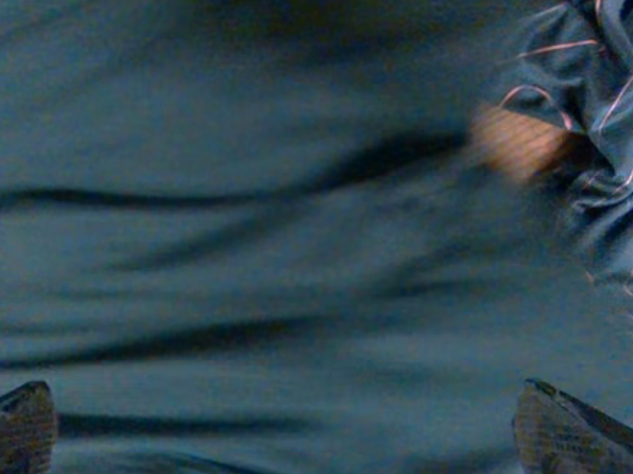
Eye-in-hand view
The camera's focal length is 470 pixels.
<question>From the fingertips, how far forward (along the gripper axis) is the black garment near 167,216 (mm)?</question>
<answer>about 168 mm</answer>
<question>The gripper needs to line up with the black garment near 167,216; what side-to-side move does that take (mm)?</question>
<answer>left 63 mm</answer>
